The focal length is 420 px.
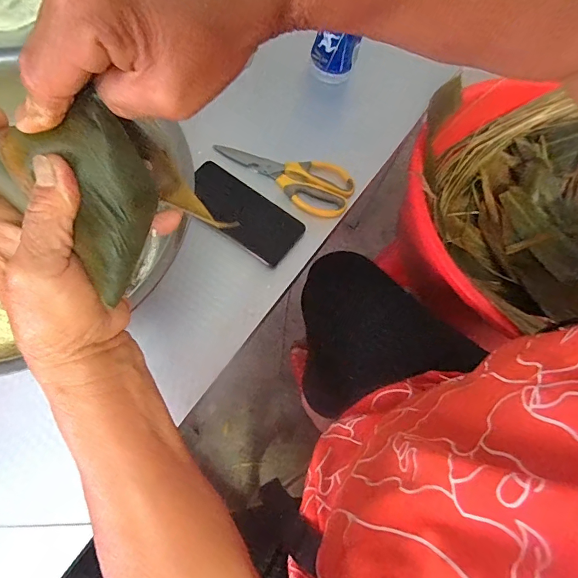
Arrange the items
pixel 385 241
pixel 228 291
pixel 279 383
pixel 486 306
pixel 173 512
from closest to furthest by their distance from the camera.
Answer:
1. pixel 173 512
2. pixel 228 291
3. pixel 486 306
4. pixel 279 383
5. pixel 385 241

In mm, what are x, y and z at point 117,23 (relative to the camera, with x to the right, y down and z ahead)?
(-58, -89, 136)

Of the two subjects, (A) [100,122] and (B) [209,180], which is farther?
(B) [209,180]

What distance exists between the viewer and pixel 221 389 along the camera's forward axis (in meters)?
0.973

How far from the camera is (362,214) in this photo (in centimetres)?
116.0

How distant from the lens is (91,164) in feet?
0.601

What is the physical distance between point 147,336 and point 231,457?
55.0 centimetres

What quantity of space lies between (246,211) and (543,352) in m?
0.371

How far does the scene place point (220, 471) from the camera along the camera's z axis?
89.8 centimetres

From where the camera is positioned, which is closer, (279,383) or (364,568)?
(364,568)

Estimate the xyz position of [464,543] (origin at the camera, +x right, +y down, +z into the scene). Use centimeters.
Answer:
(8.2, 12.1, 21.0)

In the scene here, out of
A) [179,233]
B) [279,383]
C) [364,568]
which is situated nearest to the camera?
[364,568]

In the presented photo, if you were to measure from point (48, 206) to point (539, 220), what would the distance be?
34.03 inches

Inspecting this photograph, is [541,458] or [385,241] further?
[385,241]

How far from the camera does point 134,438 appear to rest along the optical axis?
0.206m

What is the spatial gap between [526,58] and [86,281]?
0.239m

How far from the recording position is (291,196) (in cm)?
56.7

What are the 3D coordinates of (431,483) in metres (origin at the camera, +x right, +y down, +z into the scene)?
(0.077, 0.107, 0.242)

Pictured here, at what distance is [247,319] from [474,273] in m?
0.484

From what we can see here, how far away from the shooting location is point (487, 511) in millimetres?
211

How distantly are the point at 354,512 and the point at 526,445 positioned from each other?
0.117 m

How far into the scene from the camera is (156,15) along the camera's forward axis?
13.9 cm

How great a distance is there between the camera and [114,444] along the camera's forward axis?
0.649 feet
